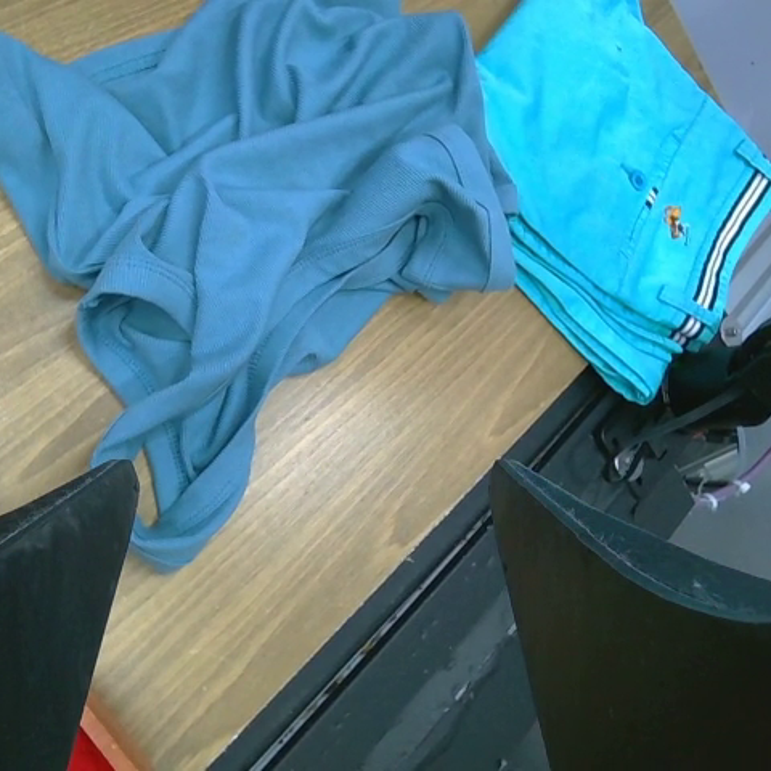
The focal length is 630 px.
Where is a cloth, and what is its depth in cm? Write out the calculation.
Location: (646, 191)
Edge pixels: (493, 41), (720, 315)
Apparent span = sqrt((720 - 493)^2 + (315 - 41)^2) = 356 px
Physical span ≈ 27.6 cm
Distance from the camera = focal length * physical span / apparent span = 630 * 27.6 / 356 = 48.8 cm
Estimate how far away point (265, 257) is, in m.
0.33
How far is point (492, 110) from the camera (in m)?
0.43
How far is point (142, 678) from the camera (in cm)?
32.3
